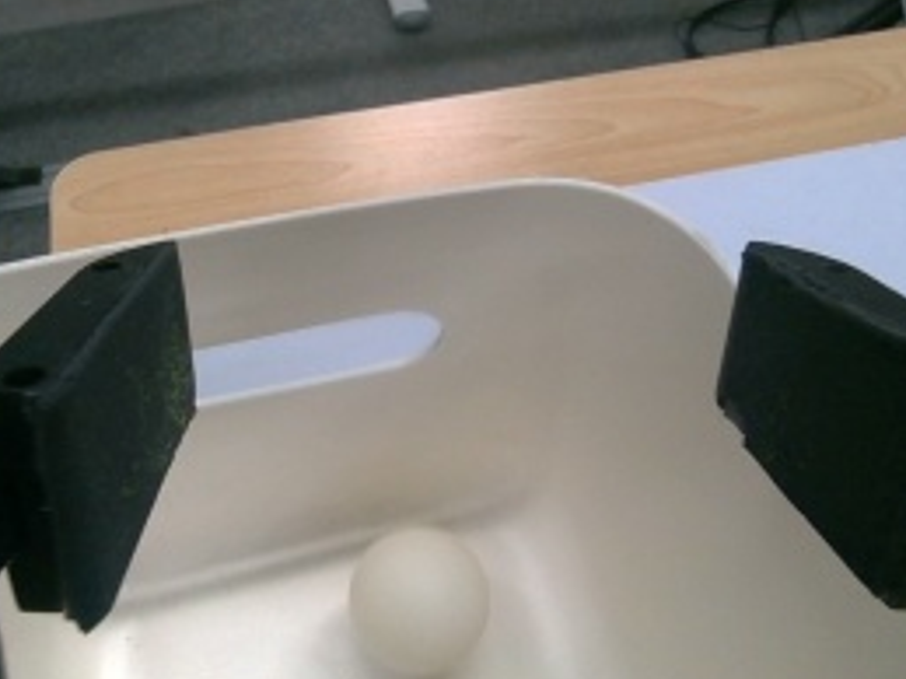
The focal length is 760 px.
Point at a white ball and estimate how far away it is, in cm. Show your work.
Location: (418, 593)
Endpoints: (419, 530), (419, 673)
Apparent span = 673 − 530 = 143 px
Actual span ≈ 4.3 cm
Distance = focal length × actual span / apparent span = 760 × 4.3 / 143 = 22.9 cm
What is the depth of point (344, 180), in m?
0.386
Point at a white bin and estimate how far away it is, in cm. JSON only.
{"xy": [690, 652], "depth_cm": 20.1}
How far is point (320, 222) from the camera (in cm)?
15.2
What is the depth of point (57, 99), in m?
1.386
